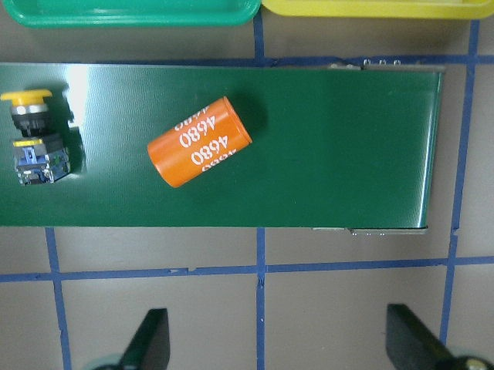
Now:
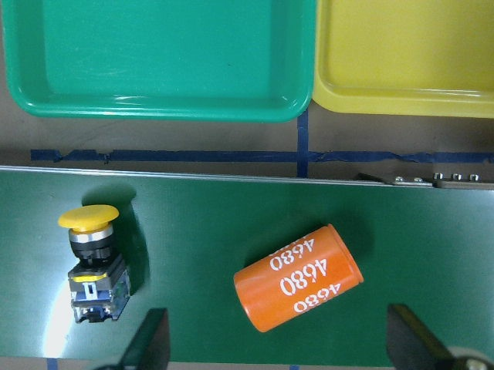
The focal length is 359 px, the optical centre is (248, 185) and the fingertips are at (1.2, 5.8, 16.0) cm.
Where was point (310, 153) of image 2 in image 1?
[266, 59]
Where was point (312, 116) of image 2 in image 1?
[267, 24]
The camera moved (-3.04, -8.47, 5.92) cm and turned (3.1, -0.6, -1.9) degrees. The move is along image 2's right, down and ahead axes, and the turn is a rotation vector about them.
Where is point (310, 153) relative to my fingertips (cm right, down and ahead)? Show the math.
In image 1: (266, 59)
Lens distortion: small
Without the rotation = (266, 59) rotated by (-3.1, 0.6, 1.9) degrees = (273, 81)
Disparity in y = 81 - 153 = -72 px
Pixels from centre = 81 - 185 = -104 px
Depth = (focal length * move down - pixels from centre * move ahead) / disparity = (359 * (-8.47) - (-104) * 5.92) / (-72) = (-3040.73 - (-615.68)) / (-72) = -2425.05 / (-72) = 33.7 cm
Right of the camera = (x - centre x) * depth / focal length = (310 - 248) * 33.7 / 359 = 5.8 cm
Down from the camera = (y - centre y) * depth / focal length = (153 - 185) * 33.7 / 359 = -3.0 cm
From the fingertips = (right, down, depth) - fingertips = (5.8, -3.0, 33.7) - (1.2, 5.8, 16.0) = (4.6, -8.8, 17.7) cm
Would the fingertips close on that exact spot? no
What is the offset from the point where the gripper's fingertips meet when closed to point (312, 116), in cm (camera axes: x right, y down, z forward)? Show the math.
In image 1: (267, 24)
Lens distortion: small
Without the rotation = (267, 24) rotated by (-3.1, 0.6, 1.9) degrees = (275, 47)
Disparity in y = 47 - 116 = -69 px
Pixels from centre = 47 - 185 = -138 px
Depth = (focal length * move down - pixels from centre * move ahead) / disparity = (359 * (-8.47) - (-138) * 5.92) / (-69) = (-3040.73 - (-816.96)) / (-69) = -2223.77 / (-69) = 32.2 cm
Right of the camera = (x - centre x) * depth / focal length = (312 - 248) * 32.2 / 359 = 5.7 cm
Down from the camera = (y - centre y) * depth / focal length = (116 - 185) * 32.2 / 359 = -6.2 cm
From the fingertips = (right, down, depth) - fingertips = (5.7, -6.2, 32.2) - (1.2, 5.8, 16.0) = (4.5, -12.0, 16.2) cm
Would the fingertips close on that exact spot? no
